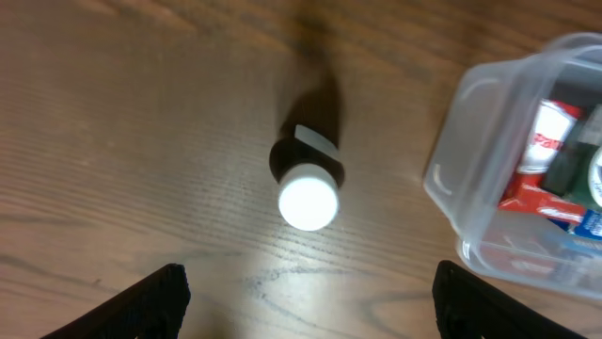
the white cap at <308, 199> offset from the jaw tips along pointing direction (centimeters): 6
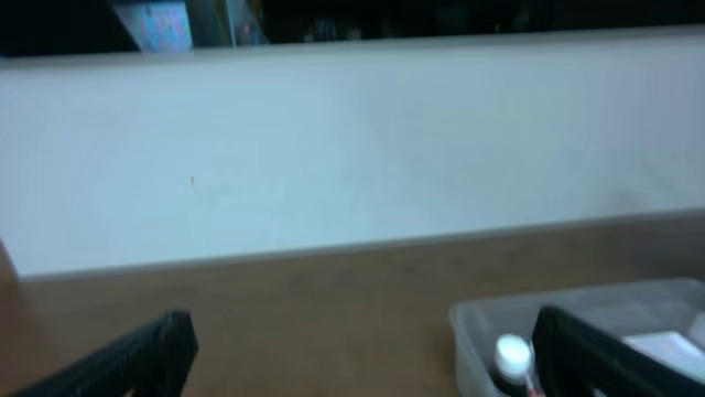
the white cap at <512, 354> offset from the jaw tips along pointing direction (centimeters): 16
